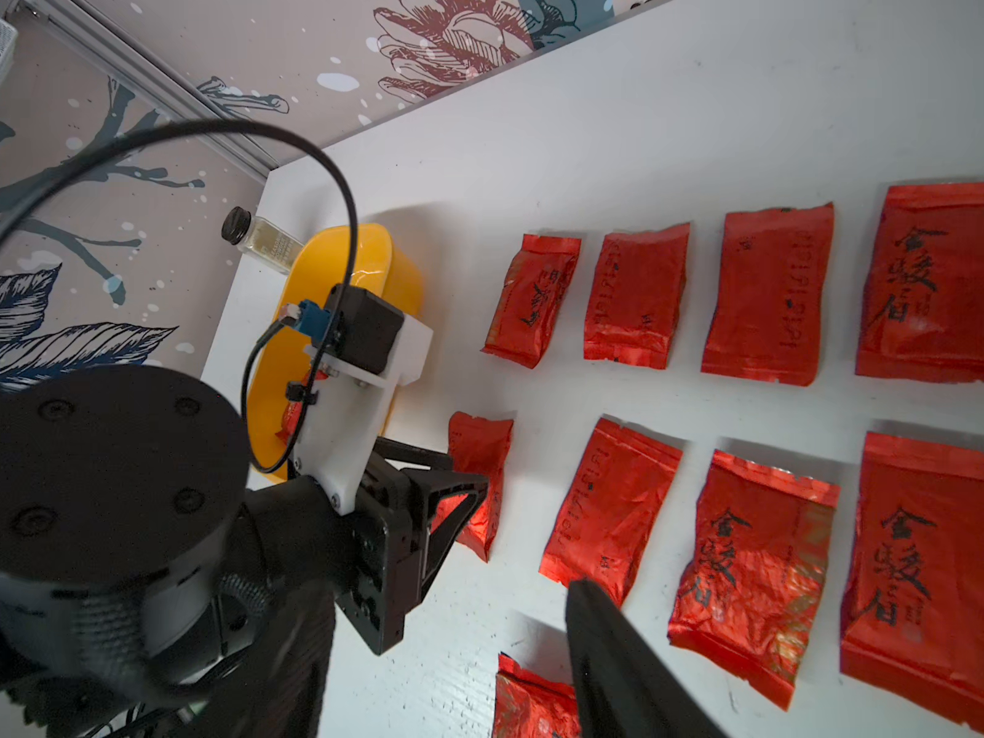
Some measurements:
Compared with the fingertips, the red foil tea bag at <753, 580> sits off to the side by 5.9 inches right.
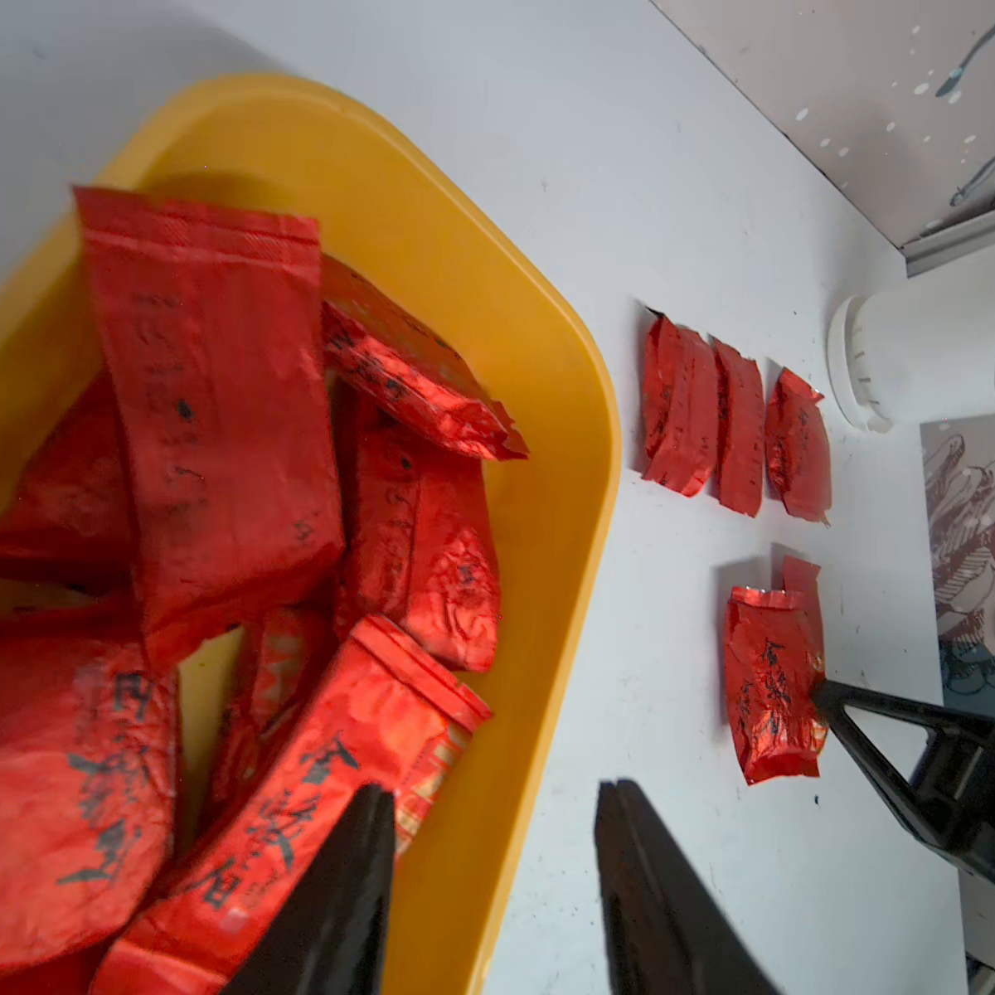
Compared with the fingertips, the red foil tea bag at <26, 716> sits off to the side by 4.2 inches left.
